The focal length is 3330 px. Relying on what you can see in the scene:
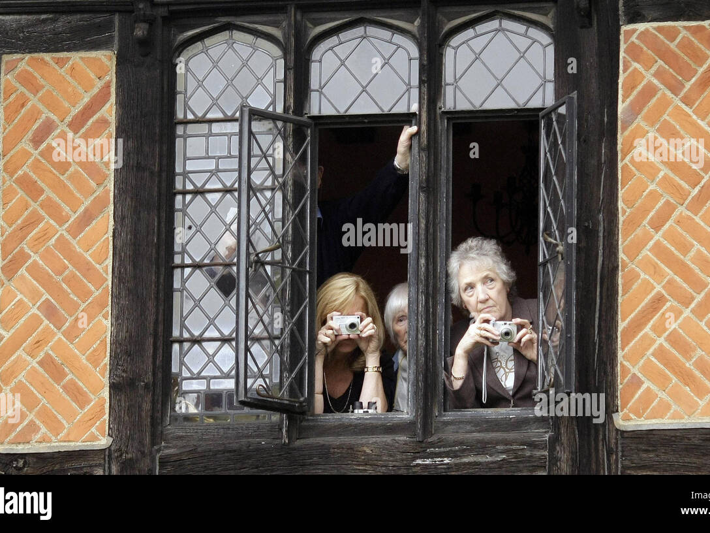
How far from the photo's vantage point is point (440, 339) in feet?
53.9

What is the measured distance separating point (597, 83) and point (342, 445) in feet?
7.11

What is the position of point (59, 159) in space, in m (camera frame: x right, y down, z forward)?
(-1.50, -0.54, 16.95)

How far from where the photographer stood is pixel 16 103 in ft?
56.2

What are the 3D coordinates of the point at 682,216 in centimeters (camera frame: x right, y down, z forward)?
(157, -24, 1594)

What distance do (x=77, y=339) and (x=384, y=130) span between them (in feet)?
24.5

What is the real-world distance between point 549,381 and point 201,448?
179 centimetres

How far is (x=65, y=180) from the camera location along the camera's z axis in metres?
16.9

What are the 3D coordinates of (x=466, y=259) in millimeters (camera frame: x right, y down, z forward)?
(579, -35, 17247)

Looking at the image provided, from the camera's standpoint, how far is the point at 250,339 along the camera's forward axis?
16.1m

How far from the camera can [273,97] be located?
1699cm

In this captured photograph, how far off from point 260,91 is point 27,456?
2.23m

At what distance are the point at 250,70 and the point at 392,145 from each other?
7400mm

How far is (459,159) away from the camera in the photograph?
80.4 feet

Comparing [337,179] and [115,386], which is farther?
[337,179]

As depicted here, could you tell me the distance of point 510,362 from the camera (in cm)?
1681

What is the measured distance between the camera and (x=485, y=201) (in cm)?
2437

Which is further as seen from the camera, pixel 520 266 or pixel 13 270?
pixel 520 266

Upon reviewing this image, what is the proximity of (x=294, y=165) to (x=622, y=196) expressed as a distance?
5.47ft

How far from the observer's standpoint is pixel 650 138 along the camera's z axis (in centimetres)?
1608
